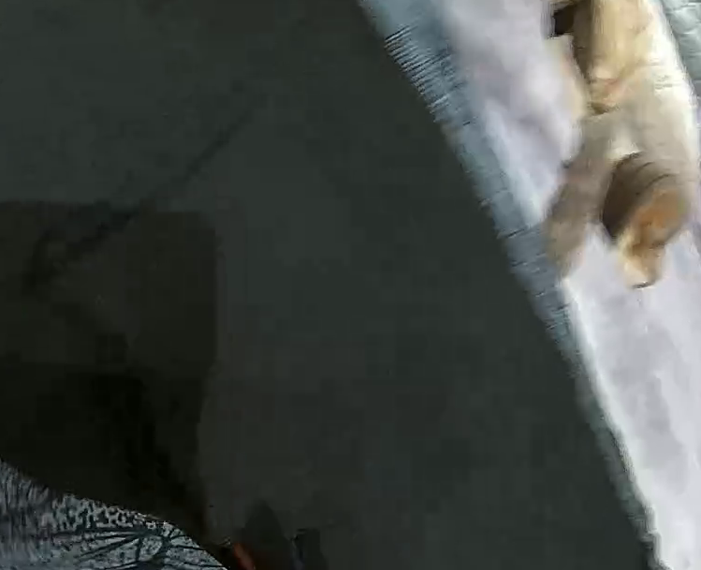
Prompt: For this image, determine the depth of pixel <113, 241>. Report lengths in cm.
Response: about 14.4 centimeters

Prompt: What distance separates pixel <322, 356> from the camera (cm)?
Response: about 17.4 centimeters

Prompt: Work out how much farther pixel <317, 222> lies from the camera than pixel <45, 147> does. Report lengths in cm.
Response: about 5.1 centimeters

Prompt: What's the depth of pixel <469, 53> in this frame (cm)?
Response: about 33.3 centimeters

